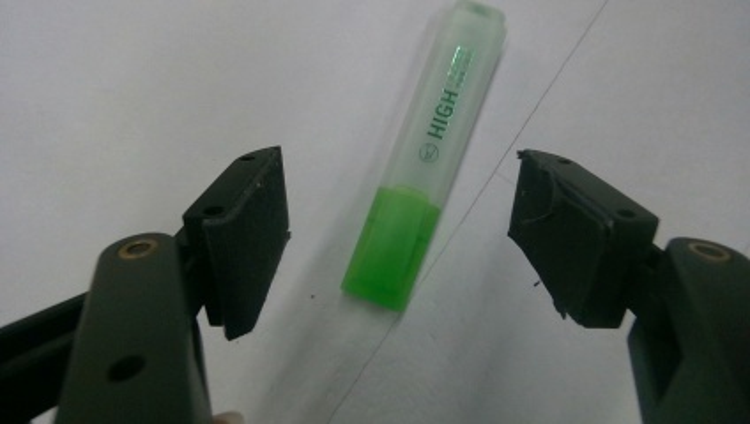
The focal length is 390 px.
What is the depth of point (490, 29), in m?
0.151
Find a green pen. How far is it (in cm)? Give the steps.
Position in the image: (416, 177)
Endpoints: (397, 142), (458, 165)
Apparent span = √((458 - 397)² + (165 - 142)²) = 65 px
Physical span ≈ 2.4 cm
Depth = focal length × physical span / apparent span = 390 × 2.4 / 65 = 14.4 cm
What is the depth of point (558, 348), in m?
0.140
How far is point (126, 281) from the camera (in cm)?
6.6
